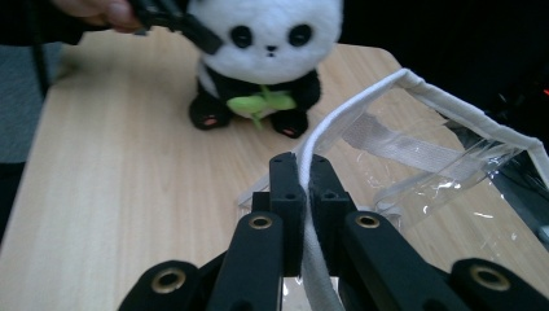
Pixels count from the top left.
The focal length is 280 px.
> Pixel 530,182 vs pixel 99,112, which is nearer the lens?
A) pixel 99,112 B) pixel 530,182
A
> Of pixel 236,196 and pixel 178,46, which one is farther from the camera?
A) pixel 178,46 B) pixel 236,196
A
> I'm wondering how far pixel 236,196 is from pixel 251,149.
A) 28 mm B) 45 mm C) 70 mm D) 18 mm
C
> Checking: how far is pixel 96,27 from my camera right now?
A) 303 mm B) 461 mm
A
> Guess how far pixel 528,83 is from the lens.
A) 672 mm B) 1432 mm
B
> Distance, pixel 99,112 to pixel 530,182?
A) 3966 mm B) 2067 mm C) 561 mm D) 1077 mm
B
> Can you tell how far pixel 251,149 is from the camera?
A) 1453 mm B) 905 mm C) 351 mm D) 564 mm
C
